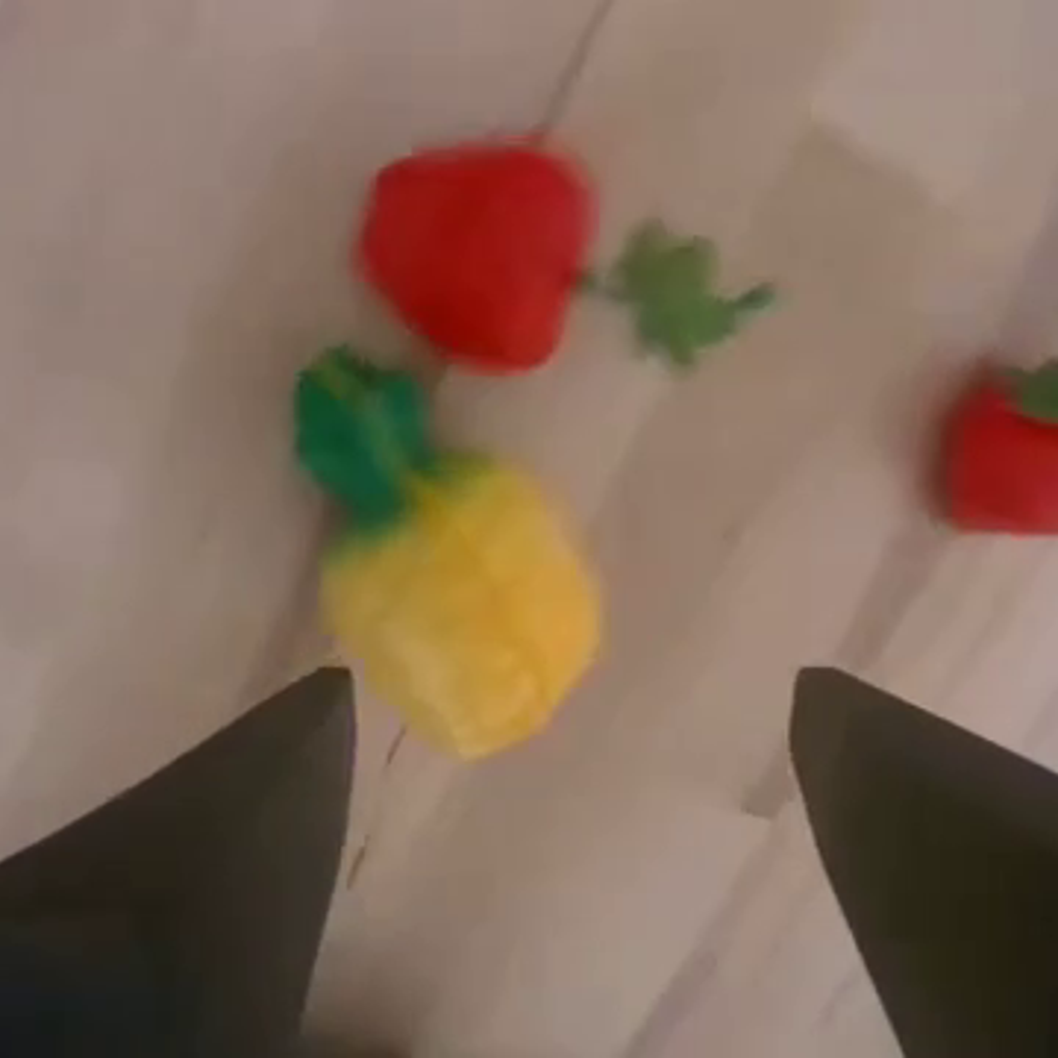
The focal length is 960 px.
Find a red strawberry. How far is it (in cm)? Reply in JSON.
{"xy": [483, 207], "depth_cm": 16.0}
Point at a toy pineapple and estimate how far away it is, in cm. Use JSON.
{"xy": [456, 577], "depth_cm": 16.7}
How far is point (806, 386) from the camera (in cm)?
21.5
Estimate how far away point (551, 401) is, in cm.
20.2
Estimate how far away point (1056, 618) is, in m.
0.266
